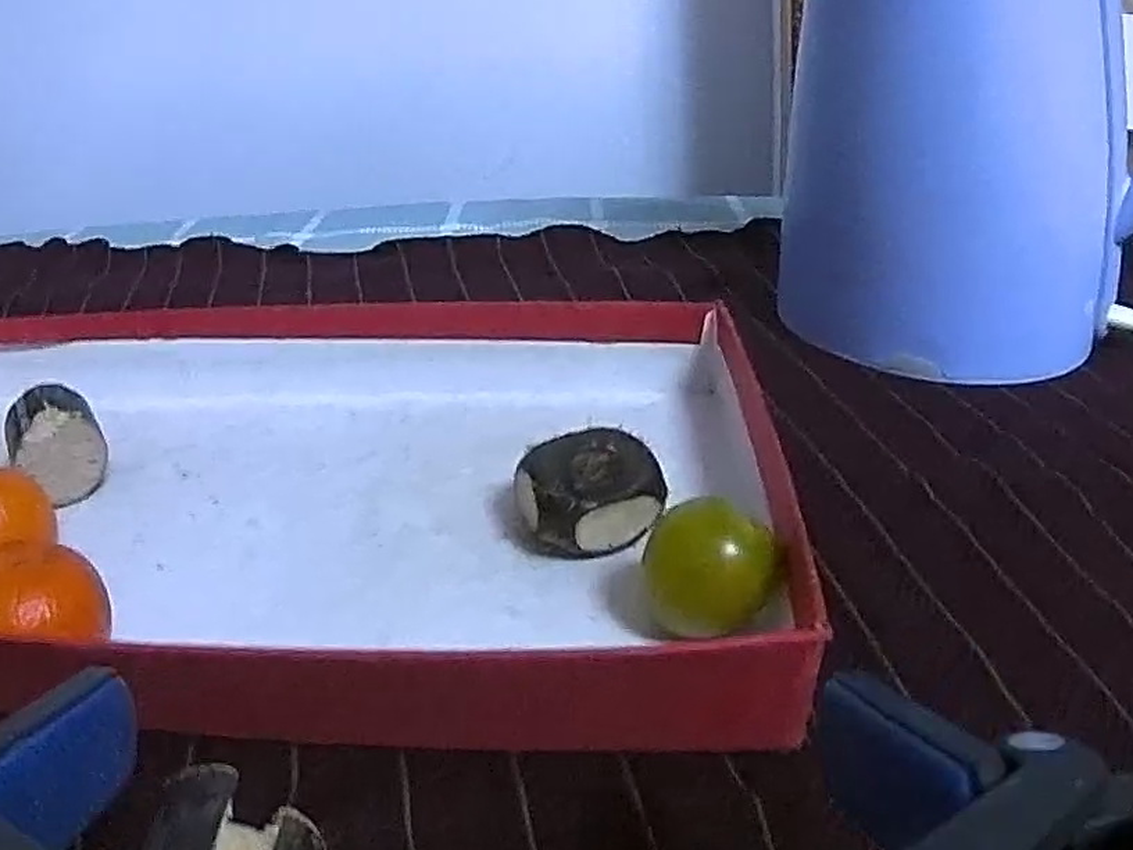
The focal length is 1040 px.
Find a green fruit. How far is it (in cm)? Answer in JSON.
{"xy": [707, 563], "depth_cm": 23.4}
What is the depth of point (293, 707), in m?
0.215
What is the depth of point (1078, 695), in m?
0.212
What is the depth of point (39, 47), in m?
0.908
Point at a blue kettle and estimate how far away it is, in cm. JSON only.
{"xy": [962, 199], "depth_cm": 35.9}
